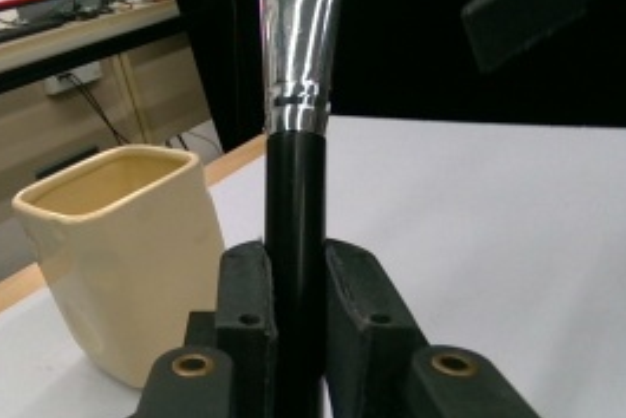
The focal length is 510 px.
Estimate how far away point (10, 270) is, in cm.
185.0
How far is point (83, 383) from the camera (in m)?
0.298
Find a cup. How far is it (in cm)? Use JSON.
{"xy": [124, 256], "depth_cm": 23.3}
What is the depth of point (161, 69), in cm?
163.1
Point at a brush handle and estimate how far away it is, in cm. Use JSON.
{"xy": [296, 232], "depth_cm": 8.7}
